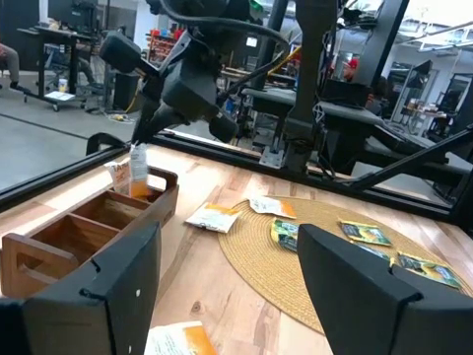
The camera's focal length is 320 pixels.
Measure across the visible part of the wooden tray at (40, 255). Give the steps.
True size ≈ 25.8 cm
Edges: (0, 274), (177, 185)
Size in pixels = sqrt((177 - 0)^2 + (274 - 185)^2) = 198 px
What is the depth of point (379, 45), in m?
1.120
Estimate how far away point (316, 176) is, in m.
0.811
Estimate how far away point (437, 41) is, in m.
3.978
